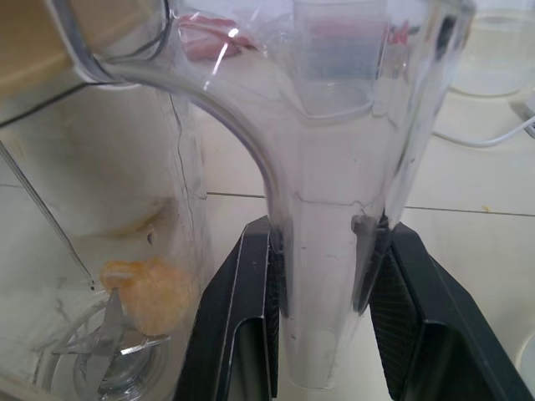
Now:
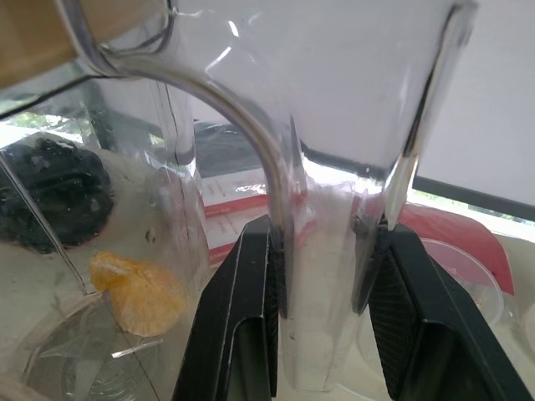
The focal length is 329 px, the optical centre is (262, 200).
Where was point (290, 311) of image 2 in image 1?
moved
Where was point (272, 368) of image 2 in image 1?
on the gripper
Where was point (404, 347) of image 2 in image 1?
on the gripper
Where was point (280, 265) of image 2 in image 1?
on the gripper
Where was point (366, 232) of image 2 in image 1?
on the gripper
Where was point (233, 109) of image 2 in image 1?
moved
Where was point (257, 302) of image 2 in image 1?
on the gripper
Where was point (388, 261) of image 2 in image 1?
on the gripper
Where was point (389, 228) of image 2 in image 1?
on the gripper
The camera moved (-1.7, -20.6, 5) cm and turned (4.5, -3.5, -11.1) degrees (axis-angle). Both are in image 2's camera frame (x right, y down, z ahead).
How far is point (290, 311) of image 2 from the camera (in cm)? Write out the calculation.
In image 1: it moved, so can't triangulate
Estimated depth ≈ 8.7 cm
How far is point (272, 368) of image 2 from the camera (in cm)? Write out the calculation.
In image 1: it moves with the camera, so can't triangulate
Estimated depth ≈ 7.0 cm
